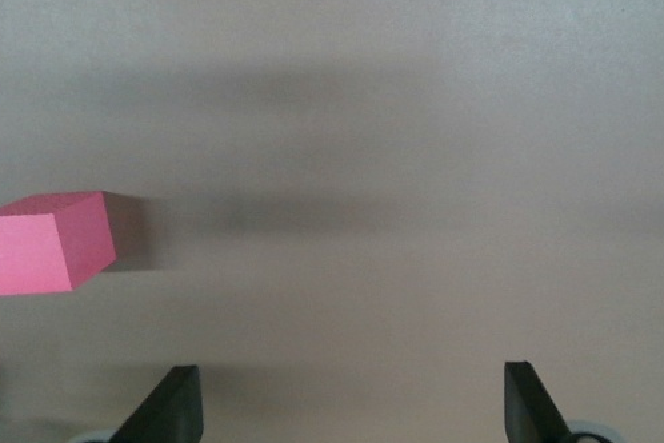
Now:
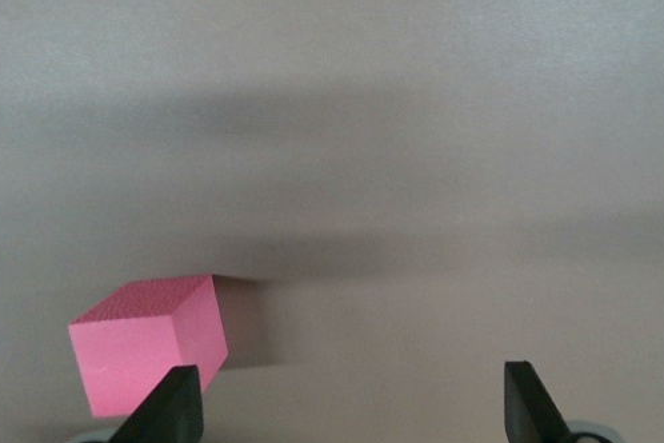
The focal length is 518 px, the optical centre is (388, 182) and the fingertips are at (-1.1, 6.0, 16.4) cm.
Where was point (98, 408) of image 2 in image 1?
out of view
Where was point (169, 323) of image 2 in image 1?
[52, 220]
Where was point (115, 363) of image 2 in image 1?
[9, 252]
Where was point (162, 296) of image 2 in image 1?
[53, 203]
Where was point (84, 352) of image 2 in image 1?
out of view
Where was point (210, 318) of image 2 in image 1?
[97, 226]
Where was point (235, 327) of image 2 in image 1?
[121, 237]
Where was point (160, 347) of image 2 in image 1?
[45, 240]
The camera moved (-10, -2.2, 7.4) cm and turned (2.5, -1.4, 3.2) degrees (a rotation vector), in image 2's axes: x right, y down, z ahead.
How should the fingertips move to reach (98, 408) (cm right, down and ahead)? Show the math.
Same point in image 1: out of view, so can't triangulate
Estimated depth ≈ 29.3 cm
Right of the camera ≈ -16.7 cm
Down from the camera ≈ 13.0 cm
From the fingertips = (right, down, depth) − fingertips = (-16.7, 13.0, 29.3) − (-1.1, 6.0, 16.4) = (-15.6, 7.0, 12.9) cm
Between the fingers? no
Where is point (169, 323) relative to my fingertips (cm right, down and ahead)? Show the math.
Same point in image 1: (52, 220)
Lens distortion: small
With the camera's turn undone = (52, 220) rotated by (-2.5, 1.4, -3.2) degrees = (71, 260)
Parallax in x = 71 − 169 = -98 px
Pixels from centre = 71 − 388 = -317 px
Depth = (focal length × move right − pixels from centre × move ahead) / parallax = (518 × (-10) − (-317) × 7.4) / (-98) = (-5180 − (-2345.8)) / (-98) = -2834.2 / (-98) = 28.9 cm
Right of the camera = (x − centre x) × depth / focal length = (169 − 388) × 28.9 / 518 = -12.2 cm
Down from the camera = (y − centre y) × depth / focal length = (323 − 182) × 28.9 / 518 = 7.9 cm
From the fingertips = (right, down, depth) − fingertips = (-12.2, 7.9, 28.9) − (-1.1, 6.0, 16.4) = (-11.1, 1.9, 12.5) cm
Between the fingers? no
